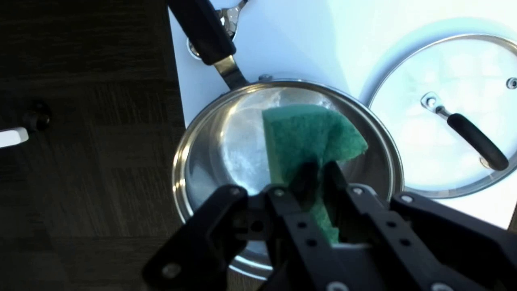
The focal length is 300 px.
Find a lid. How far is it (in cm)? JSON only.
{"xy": [453, 79], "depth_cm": 28.0}
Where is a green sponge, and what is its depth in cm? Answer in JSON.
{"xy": [311, 134], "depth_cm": 16.0}
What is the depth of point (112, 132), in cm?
101.0
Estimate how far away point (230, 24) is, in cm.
26.9
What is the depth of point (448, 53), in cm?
27.2
